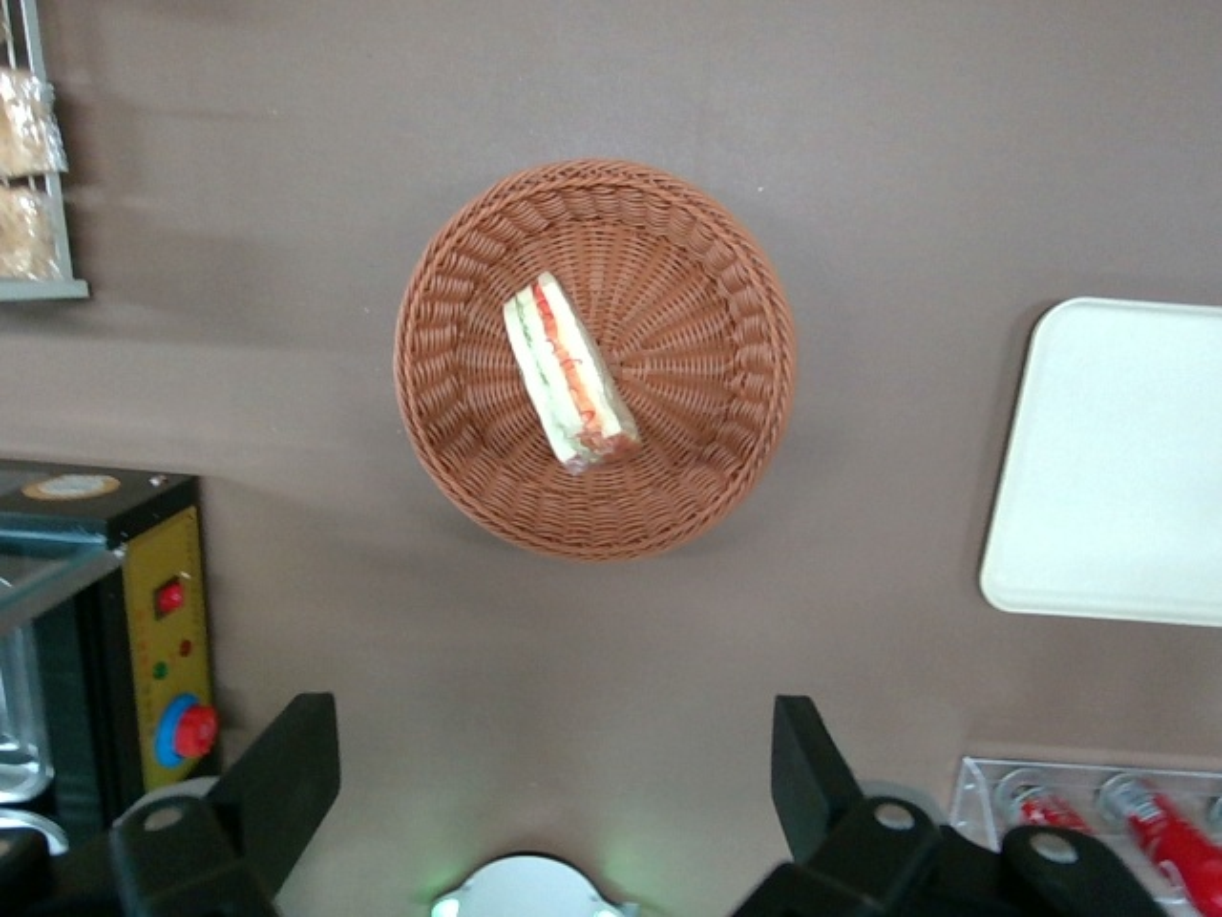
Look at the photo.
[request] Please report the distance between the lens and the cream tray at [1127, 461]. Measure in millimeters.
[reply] 605 mm
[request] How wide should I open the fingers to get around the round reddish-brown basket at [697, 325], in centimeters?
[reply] 29.1 cm
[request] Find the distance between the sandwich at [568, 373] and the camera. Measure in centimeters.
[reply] 50.0 cm
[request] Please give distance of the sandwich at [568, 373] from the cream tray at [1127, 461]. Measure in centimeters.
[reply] 46.9 cm
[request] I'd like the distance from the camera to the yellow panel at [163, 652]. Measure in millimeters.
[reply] 588 mm
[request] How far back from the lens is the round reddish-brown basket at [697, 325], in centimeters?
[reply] 57.4 cm
